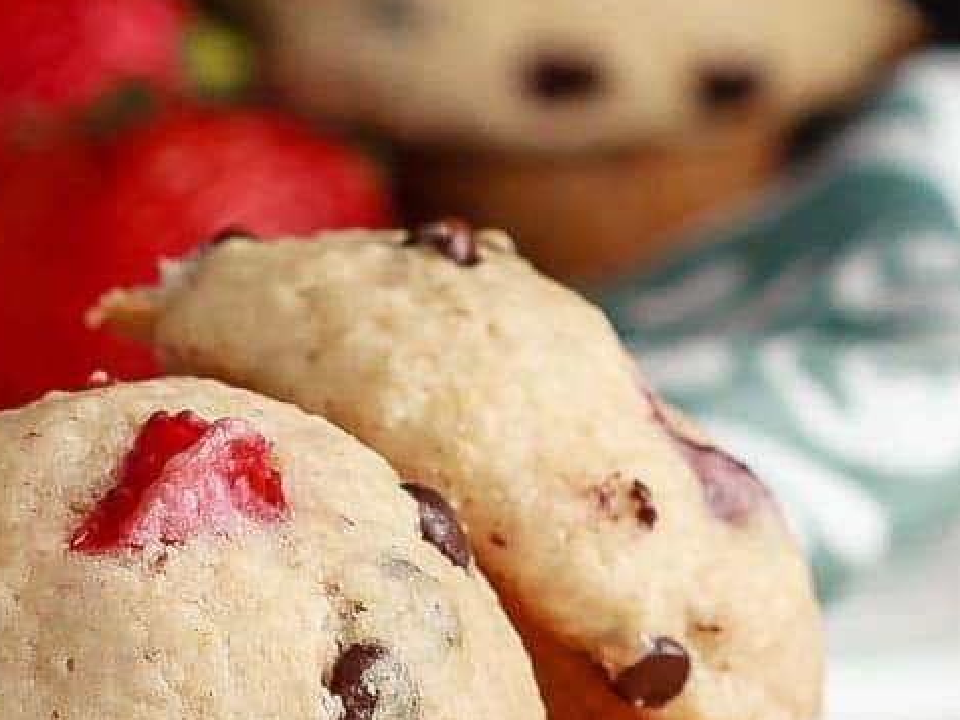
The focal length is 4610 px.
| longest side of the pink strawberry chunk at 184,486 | 1.2 centimetres. |
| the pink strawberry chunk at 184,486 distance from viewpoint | 25.6 centimetres. |
